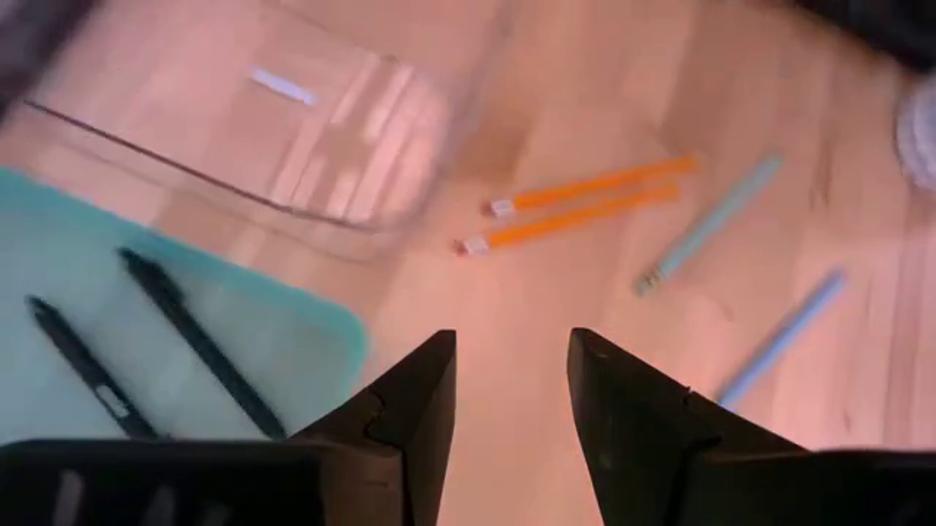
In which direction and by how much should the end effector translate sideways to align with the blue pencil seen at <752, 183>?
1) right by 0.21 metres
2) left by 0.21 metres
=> 1) right by 0.21 metres
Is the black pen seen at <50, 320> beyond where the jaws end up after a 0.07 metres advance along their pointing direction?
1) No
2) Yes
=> 2) Yes
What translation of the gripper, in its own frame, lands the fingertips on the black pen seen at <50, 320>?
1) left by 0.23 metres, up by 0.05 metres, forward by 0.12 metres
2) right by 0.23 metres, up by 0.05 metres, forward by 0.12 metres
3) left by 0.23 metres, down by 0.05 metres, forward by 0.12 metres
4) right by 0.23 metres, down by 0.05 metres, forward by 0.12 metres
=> 3) left by 0.23 metres, down by 0.05 metres, forward by 0.12 metres
